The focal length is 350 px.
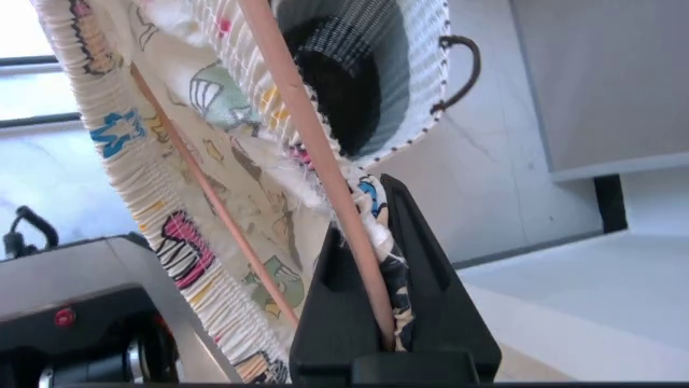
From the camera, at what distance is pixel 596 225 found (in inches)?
53.18

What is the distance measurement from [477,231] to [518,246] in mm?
188

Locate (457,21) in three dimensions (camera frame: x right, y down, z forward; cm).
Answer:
(39.5, -58.5, 118.2)

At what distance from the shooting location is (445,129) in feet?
3.80

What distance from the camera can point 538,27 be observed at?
120.1 cm

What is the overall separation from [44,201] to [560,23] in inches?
61.92

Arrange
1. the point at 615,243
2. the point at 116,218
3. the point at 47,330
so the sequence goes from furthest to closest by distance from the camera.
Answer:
the point at 615,243 > the point at 116,218 > the point at 47,330

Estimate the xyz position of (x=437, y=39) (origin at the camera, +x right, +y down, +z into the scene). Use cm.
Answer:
(18.2, -29.0, 65.8)

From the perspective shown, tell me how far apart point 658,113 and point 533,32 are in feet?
1.56

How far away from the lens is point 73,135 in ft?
2.71

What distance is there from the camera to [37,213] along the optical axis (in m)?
0.80

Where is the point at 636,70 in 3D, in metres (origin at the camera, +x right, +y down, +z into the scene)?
(0.858, -0.353, 0.997)

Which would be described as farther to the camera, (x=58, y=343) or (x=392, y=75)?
(x=392, y=75)

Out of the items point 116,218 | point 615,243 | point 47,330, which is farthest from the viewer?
point 615,243

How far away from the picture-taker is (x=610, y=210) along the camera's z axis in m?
1.32

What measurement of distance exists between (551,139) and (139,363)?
139.5 cm

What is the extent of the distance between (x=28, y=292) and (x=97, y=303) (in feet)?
0.36

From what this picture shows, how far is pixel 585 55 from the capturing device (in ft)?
3.62

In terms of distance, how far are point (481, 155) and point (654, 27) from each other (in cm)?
56.0

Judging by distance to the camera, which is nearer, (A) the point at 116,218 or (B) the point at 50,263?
(B) the point at 50,263

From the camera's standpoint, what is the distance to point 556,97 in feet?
3.96

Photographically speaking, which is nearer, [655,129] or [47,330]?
[47,330]

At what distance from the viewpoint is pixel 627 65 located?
101.4 cm
